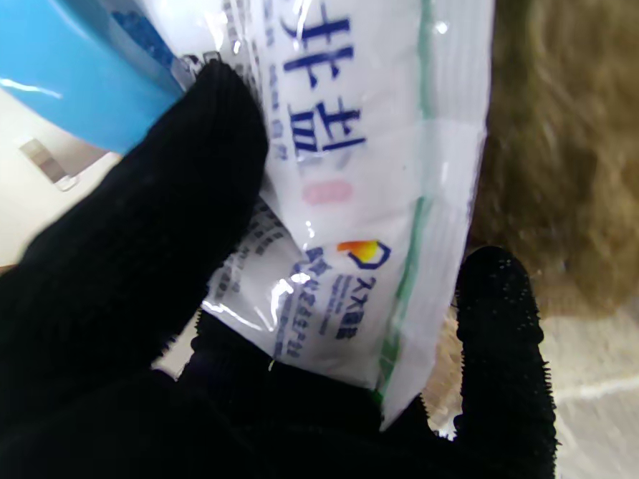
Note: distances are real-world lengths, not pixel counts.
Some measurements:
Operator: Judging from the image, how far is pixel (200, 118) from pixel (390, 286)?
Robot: A string stretched from pixel (200, 118) to pixel (390, 286) would measure 4.6 cm.
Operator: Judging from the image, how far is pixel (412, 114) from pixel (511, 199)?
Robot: A string stretched from pixel (412, 114) to pixel (511, 199) would measure 4.5 cm.
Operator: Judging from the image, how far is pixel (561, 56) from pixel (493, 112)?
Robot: A string stretched from pixel (561, 56) to pixel (493, 112) would measure 1.6 cm.
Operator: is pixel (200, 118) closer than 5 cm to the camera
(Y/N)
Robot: N
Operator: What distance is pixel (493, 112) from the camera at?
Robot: From the lens, pixel (493, 112) is about 8.4 cm away.
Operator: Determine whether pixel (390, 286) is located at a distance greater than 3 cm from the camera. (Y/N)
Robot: Y
